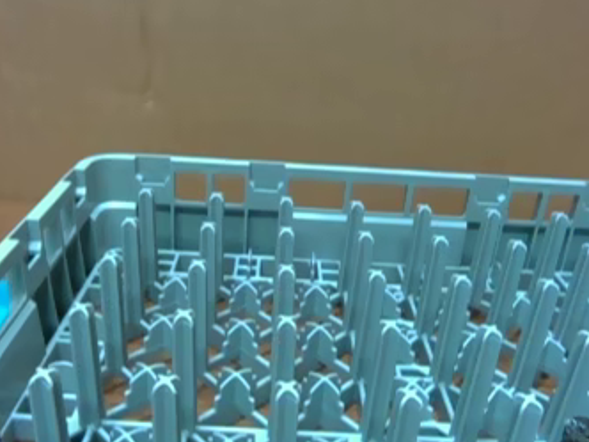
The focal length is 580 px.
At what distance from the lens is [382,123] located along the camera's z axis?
573mm

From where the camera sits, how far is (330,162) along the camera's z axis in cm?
59.1

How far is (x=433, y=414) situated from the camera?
0.340 m

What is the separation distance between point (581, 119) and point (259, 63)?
0.316 m

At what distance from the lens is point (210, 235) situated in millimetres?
388

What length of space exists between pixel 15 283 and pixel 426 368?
0.256 metres

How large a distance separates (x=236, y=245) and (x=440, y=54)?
0.863ft

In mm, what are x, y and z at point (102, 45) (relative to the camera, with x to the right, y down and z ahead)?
(-185, -168, 550)

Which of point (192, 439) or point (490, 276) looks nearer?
point (192, 439)

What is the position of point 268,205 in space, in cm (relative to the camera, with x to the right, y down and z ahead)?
(-2.1, -1.3, 46.9)

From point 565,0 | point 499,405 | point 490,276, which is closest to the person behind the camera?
point 499,405

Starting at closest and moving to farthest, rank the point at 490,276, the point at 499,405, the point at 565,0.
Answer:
the point at 499,405 → the point at 490,276 → the point at 565,0

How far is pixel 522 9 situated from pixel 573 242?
21.7 cm

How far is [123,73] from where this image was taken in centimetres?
56.1

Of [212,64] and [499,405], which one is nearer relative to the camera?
[499,405]

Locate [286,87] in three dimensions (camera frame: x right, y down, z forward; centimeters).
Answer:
(-0.8, -12.9, 56.2)

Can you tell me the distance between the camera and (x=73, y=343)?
0.949 feet

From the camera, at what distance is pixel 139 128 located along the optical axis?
0.582 metres

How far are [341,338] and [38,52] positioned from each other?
0.405m

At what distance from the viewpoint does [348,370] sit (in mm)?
369

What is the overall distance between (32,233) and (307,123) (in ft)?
1.014

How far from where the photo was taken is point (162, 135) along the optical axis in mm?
585
